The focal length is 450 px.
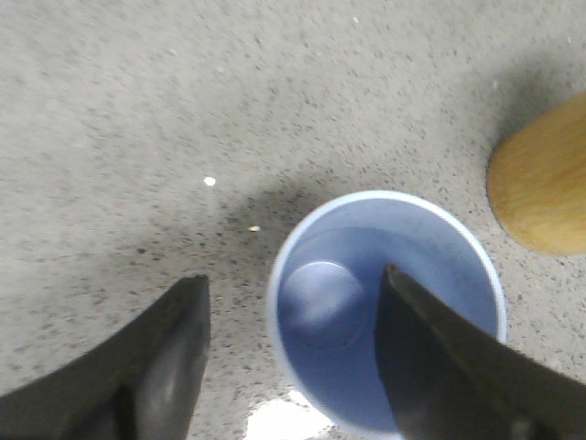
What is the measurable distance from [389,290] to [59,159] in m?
0.202

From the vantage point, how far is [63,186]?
0.237m

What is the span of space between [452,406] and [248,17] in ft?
0.821

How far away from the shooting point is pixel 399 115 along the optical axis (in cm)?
27.4

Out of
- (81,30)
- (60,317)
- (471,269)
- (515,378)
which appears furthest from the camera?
(81,30)

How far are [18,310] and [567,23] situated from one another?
375mm

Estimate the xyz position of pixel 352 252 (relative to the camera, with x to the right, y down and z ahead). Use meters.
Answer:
(0.029, 0.026, 0.223)

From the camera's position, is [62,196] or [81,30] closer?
[62,196]

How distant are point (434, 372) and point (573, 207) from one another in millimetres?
163

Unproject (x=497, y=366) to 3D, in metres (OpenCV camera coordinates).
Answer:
(0.033, 0.027, 0.074)

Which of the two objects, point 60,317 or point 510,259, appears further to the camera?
point 510,259

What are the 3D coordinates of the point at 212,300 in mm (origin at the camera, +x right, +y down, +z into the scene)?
(-42, 53, 235)

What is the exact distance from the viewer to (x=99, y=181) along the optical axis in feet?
0.789

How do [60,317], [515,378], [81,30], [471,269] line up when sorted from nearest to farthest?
[515,378], [471,269], [60,317], [81,30]

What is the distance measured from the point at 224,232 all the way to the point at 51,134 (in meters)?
0.106

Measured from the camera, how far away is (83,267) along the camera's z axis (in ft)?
0.756

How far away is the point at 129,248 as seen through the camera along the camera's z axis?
0.235 m

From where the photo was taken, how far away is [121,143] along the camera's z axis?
247 mm

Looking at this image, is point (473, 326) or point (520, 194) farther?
point (520, 194)

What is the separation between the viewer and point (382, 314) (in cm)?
11.5

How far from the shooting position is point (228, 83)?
26.3 centimetres

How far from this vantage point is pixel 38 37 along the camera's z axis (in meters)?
0.252

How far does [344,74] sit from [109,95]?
0.449 ft
